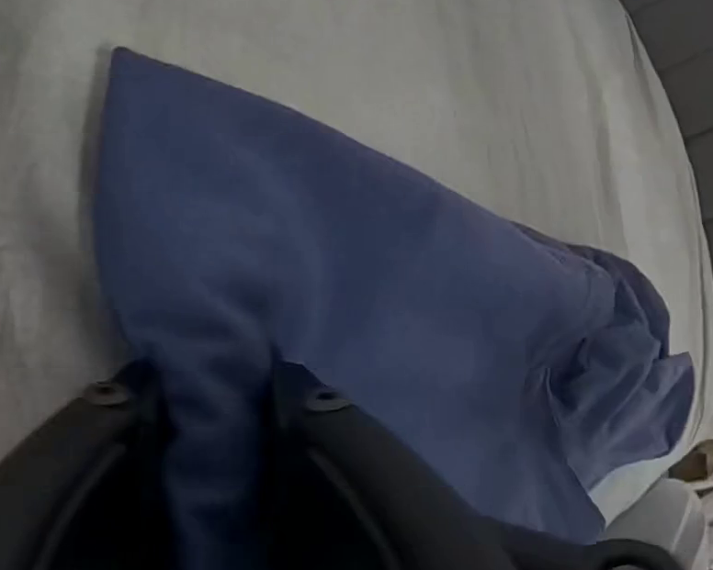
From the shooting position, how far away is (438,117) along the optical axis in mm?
222

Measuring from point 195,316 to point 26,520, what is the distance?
0.186ft

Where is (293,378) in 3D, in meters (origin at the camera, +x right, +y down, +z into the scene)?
(-0.012, 0.020, 0.109)

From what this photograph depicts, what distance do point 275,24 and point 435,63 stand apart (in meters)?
0.108

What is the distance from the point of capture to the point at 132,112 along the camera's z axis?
100 millimetres

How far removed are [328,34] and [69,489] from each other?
0.160 meters

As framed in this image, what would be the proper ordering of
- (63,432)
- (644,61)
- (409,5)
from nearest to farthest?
1. (63,432)
2. (409,5)
3. (644,61)

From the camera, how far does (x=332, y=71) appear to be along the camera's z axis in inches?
6.54

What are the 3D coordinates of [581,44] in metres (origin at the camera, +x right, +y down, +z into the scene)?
(0.270, -0.251, 0.529)

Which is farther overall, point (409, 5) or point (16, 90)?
point (409, 5)

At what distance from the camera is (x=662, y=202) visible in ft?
2.315

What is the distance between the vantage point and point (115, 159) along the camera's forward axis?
97 mm

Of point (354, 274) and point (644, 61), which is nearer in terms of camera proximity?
point (354, 274)

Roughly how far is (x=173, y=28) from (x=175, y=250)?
0.198ft

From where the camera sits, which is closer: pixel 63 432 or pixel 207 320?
pixel 63 432

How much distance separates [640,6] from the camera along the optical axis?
3.063ft

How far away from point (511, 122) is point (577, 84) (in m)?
0.226

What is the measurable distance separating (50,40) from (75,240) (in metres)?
0.045

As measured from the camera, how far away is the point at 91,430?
7.9cm

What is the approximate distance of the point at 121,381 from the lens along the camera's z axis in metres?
0.095

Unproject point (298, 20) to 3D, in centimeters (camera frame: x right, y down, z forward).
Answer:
(-1.7, -8.7, 15.7)

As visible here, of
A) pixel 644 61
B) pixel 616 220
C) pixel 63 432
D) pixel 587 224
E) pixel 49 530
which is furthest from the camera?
pixel 644 61

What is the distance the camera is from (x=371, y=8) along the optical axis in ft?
0.640
